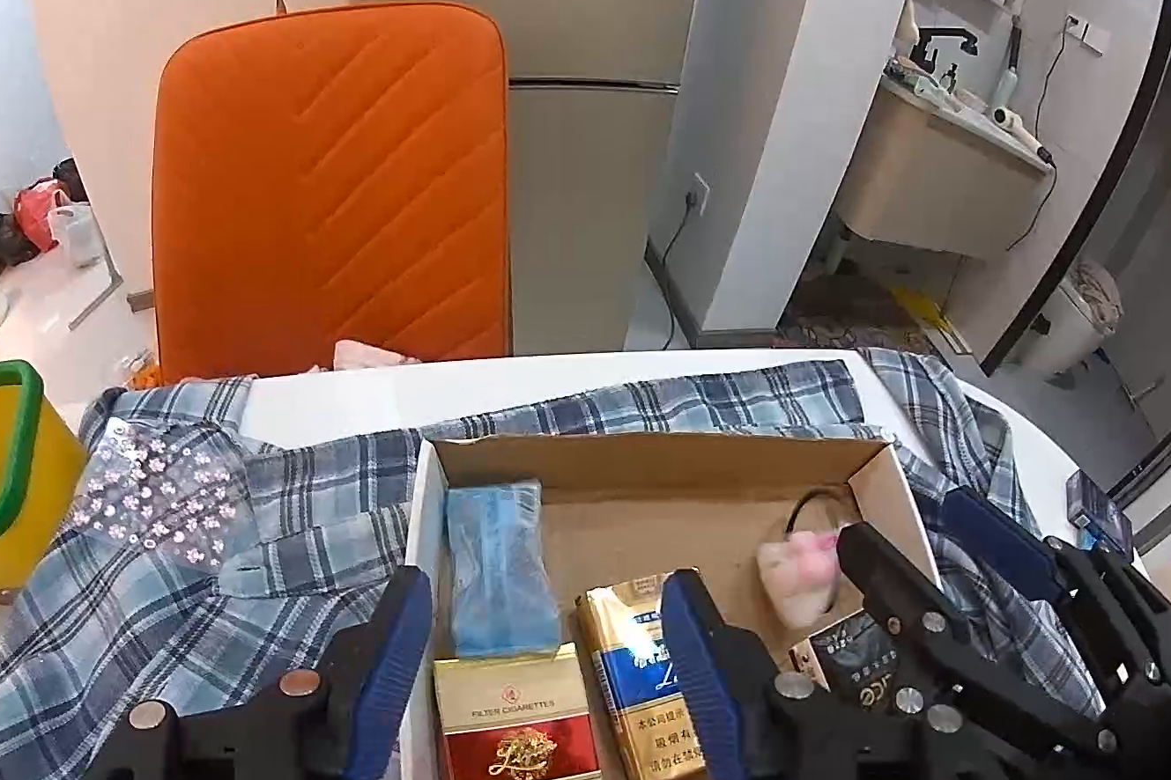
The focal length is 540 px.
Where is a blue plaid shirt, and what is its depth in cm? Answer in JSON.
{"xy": [130, 645], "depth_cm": 16.8}
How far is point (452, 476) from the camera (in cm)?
24.3
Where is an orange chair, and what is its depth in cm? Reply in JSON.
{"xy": [333, 187], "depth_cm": 40.1}
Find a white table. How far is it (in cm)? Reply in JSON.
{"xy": [544, 390], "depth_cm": 31.0}
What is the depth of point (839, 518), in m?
0.263
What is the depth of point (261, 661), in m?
0.196
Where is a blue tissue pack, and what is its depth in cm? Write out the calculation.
Pixel: (496, 566)
Edge pixels: (453, 574), (544, 568)
Size in pixels = sqrt((544 - 453)**2 + (574 - 568)**2) = 91 px
Physical size ~ 3.7 cm
Distance from the camera = focal length * physical size / size in pixels = 540 * 3.7 / 91 = 22.0 cm
